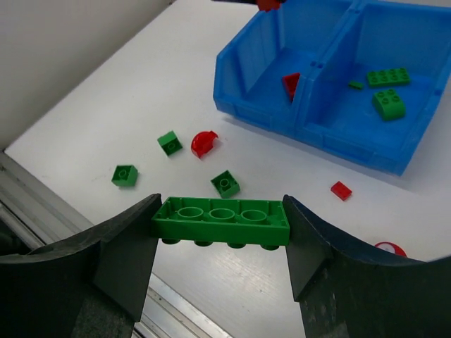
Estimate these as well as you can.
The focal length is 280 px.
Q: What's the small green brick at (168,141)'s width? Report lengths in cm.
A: about 3 centimeters
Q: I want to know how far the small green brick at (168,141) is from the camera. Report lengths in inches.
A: about 18 inches
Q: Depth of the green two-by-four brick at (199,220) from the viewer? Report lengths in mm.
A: about 130 millimeters
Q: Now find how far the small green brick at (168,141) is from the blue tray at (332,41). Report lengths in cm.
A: about 30 centimeters
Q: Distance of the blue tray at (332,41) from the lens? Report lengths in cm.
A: about 40 centimeters
